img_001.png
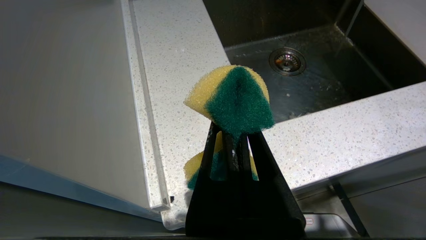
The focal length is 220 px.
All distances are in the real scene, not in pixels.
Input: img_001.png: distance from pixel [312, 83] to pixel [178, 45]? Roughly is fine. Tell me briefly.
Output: Looks like 41cm.
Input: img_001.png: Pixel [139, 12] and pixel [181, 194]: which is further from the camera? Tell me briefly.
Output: Pixel [139, 12] is deeper.
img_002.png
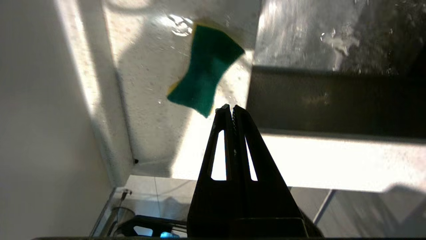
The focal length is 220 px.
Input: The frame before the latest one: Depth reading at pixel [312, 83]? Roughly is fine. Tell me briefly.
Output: Roughly 63cm from the viewpoint.
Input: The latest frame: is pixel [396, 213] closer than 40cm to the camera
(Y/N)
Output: N
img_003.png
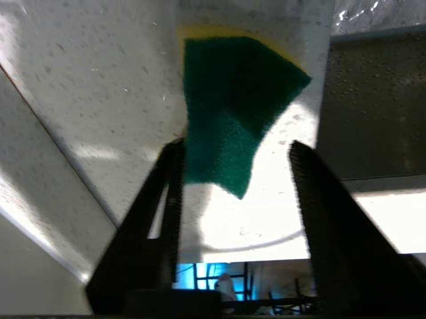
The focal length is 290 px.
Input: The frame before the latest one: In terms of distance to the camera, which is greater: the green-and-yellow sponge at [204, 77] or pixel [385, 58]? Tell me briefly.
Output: Pixel [385, 58], by depth.
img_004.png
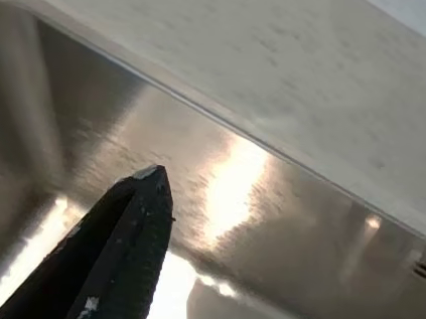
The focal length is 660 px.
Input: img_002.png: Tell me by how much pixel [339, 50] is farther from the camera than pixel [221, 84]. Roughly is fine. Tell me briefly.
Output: Pixel [339, 50] sits 17cm further back.
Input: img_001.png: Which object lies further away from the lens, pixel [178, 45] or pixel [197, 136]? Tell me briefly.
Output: Pixel [178, 45], it's more distant.
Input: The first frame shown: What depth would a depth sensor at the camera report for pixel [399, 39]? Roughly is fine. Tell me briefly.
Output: Close to 44cm.
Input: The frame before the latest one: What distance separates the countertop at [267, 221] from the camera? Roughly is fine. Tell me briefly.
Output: It's 23cm away.
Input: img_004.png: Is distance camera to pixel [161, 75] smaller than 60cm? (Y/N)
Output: Y
